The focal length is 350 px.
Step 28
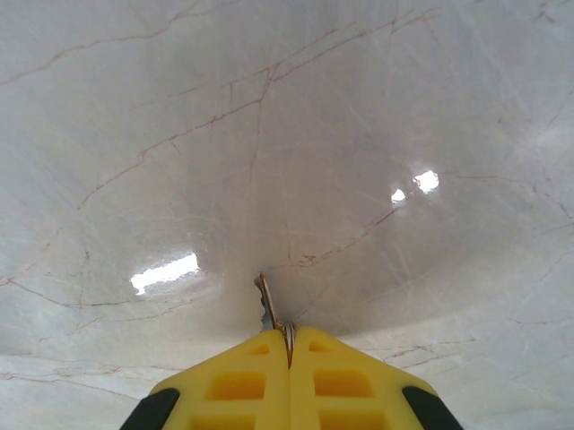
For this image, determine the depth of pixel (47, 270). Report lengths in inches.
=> 3.5 inches
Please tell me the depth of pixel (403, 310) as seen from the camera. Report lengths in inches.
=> 3.7 inches
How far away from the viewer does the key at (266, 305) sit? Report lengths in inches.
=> 3.7 inches
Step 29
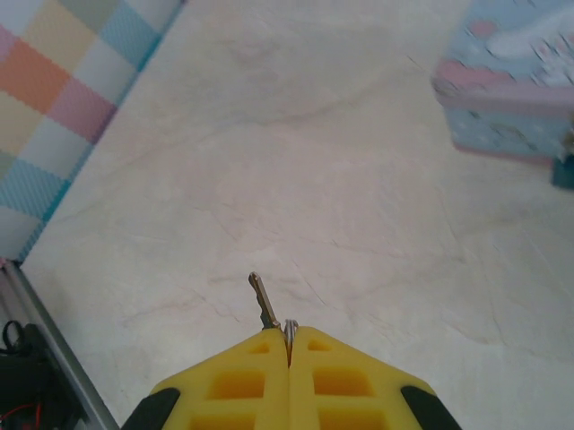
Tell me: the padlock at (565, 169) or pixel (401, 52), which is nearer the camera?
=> The padlock at (565, 169)
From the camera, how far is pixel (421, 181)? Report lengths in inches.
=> 11.1 inches
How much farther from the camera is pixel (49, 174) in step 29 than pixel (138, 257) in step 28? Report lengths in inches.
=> 22.3 inches
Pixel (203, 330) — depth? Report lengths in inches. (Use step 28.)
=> 3.8 inches
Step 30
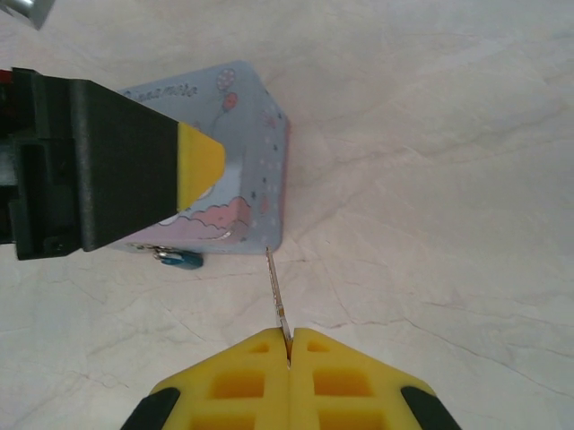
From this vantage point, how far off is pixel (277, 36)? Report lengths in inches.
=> 13.3 inches
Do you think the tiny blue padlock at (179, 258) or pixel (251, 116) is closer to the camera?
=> Pixel (251, 116)
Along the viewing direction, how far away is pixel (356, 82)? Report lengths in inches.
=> 11.4 inches
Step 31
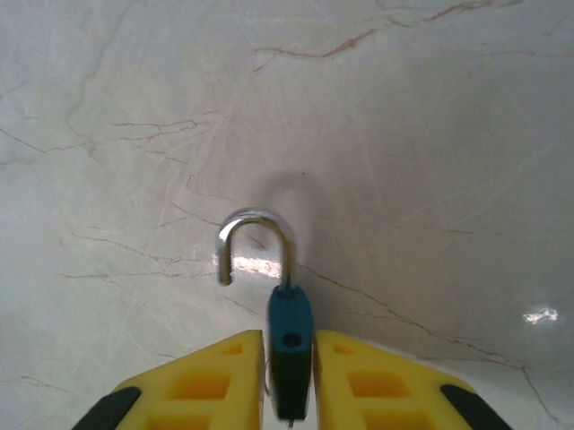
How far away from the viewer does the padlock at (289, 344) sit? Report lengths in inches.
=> 3.3 inches
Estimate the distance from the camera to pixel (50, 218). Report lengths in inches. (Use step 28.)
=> 3.3 inches
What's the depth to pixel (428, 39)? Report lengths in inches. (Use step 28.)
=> 2.6 inches
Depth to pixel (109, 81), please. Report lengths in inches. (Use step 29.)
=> 26.8 inches
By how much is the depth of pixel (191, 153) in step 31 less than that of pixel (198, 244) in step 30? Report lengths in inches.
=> 5.1 inches
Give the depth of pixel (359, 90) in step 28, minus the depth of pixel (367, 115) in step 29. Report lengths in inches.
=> -10.5 inches
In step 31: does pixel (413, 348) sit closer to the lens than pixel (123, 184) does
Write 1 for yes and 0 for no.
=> 1
